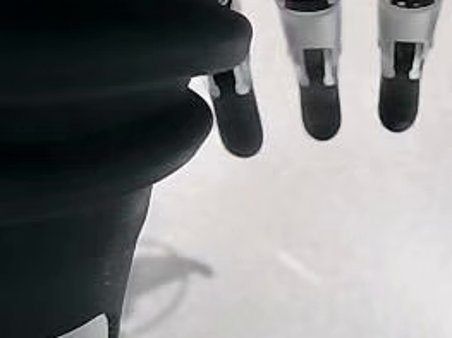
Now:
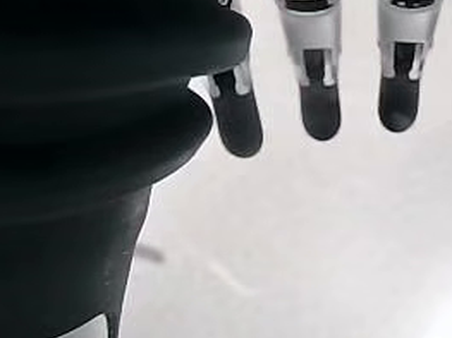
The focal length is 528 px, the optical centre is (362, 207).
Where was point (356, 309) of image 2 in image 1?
[431, 294]
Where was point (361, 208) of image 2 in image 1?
[428, 192]
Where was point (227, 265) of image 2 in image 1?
[299, 257]
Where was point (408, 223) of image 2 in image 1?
out of view
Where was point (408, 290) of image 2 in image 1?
out of view
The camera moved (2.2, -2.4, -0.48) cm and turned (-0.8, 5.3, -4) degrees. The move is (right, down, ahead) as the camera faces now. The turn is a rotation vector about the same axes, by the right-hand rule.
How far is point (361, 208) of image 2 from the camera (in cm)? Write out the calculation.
In image 1: (428, 192)
Lens distortion: small
Without the rotation = (428, 192) rotated by (0.8, -5.3, 4) degrees = (380, 188)
Parallax in y = 188 - 208 = -20 px
Pixels from centre = 188 - 207 = -19 px
Depth = (focal length * move down - pixels from centre * move ahead) / parallax = (528 * (-2.4) - (-19) * (-0.48)) / (-20) = (-1267.2 - 9.12) / (-20) = -1276.32 / (-20) = 63.8 cm
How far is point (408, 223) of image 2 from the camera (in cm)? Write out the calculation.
In image 1: out of view, so can't triangulate
Estimated depth ~ 62.9 cm
